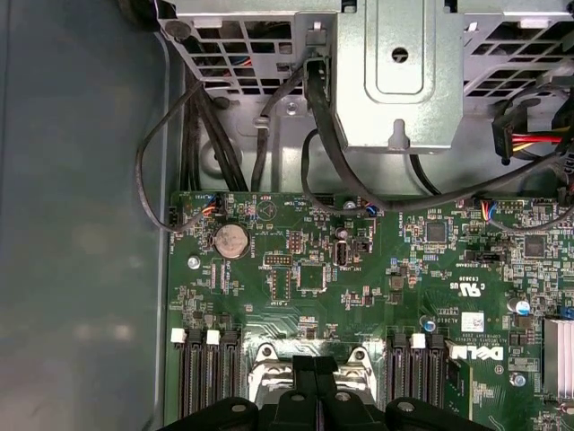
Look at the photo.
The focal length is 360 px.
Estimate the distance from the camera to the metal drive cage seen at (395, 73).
About 13 cm
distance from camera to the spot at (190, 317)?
About 22 cm
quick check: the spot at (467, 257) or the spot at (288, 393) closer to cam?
The spot at (288, 393)
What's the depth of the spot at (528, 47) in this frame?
About 16 cm
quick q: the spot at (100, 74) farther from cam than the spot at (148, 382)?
No
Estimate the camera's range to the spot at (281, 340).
About 21 cm
